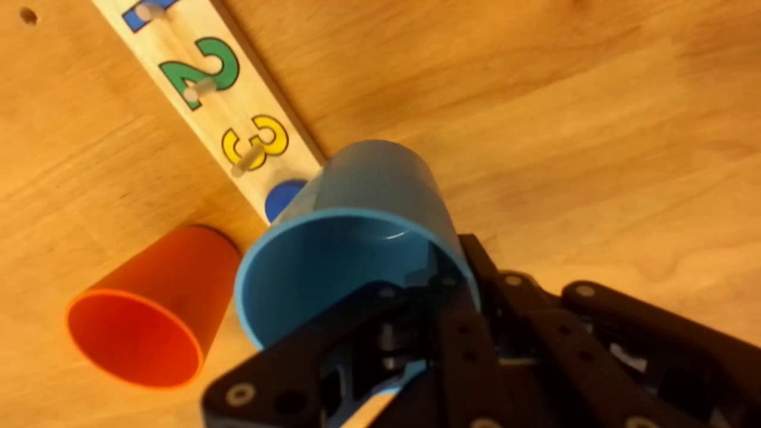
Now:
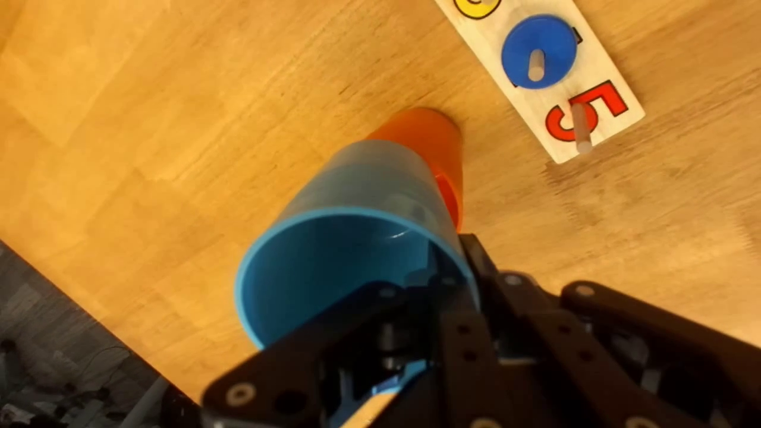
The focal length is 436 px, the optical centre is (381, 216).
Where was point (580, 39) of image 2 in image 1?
hidden
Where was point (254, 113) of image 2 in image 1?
[25, 198]
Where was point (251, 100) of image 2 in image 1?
[22, 185]
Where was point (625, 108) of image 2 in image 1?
hidden
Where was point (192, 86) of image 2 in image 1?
out of view
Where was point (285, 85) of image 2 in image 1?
[60, 179]
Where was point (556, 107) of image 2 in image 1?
hidden
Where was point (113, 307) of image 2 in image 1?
out of view
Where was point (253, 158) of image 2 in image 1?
[25, 238]
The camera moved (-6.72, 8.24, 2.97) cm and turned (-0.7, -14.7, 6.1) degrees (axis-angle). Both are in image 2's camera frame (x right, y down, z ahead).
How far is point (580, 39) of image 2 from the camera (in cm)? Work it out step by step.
In image 1: hidden, so can't triangulate
Estimated depth: about 23.1 cm
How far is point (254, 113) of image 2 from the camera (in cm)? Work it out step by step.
In image 1: (25, 198)
Lens distortion: small
With the camera's turn undone = (25, 198) rotated by (0.7, 14.7, -6.1) degrees = (182, 223)
Parallax in y = 223 - 113 = 110 px
Pixels from centre = 223 - 216 = 7 px
Depth = (focal length * move down - pixels from centre * move ahead) / parallax = (436 * 8.24 - 7 * 2.97) / 110 = (3592.64 - 20.79) / 110 = 3571.85 / 110 = 32.5 cm
